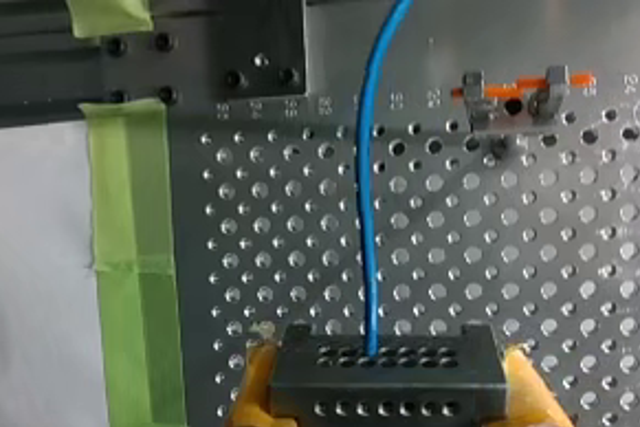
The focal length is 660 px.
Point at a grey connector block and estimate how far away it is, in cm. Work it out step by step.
Position in the image: (385, 368)
Edges: (271, 381), (504, 381)
Size in the image = 504 - 271 = 233 px
Physical size ≈ 4.0 cm
Distance from the camera = focal length × physical size / size in the image = 660 × 4.0 / 233 = 11.3 cm
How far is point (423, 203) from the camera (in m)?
0.362
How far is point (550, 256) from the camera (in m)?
0.356
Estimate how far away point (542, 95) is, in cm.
21.2
